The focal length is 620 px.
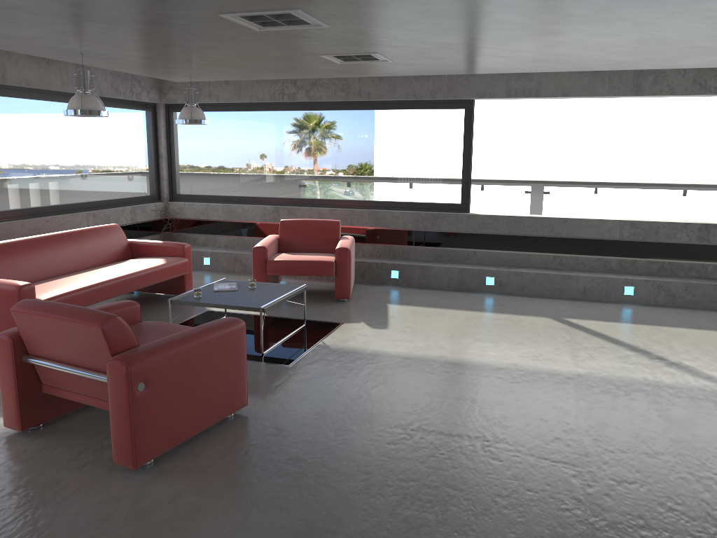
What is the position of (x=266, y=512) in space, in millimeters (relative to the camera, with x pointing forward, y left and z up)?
(3118, 462, -1222)

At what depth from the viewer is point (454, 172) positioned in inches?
333

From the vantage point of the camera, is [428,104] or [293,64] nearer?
[293,64]

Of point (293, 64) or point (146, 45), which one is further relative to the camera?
point (293, 64)

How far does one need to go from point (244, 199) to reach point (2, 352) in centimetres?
585

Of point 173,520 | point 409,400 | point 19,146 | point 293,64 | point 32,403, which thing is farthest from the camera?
point 19,146

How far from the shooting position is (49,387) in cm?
394

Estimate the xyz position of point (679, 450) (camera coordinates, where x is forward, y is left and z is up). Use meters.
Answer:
(3.81, -1.97, -1.11)

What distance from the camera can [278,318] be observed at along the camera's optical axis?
6.71 meters

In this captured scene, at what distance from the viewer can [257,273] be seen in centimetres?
740

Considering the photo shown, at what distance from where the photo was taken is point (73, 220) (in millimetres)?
7871

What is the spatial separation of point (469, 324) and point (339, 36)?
3237 mm

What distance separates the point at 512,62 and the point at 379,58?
1310 millimetres

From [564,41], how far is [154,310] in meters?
4.97

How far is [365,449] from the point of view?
3.79 meters

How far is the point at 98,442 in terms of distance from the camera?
3845 mm

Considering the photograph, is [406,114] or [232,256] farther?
[232,256]

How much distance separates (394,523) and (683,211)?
8.58 m

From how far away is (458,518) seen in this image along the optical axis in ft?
10.1

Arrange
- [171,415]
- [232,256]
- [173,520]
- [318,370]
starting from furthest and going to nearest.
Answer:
1. [232,256]
2. [318,370]
3. [171,415]
4. [173,520]

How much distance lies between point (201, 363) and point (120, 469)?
0.74 metres

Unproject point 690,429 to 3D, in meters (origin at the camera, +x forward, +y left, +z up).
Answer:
(4.11, -2.19, -1.06)

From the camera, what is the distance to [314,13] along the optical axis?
13.0 ft
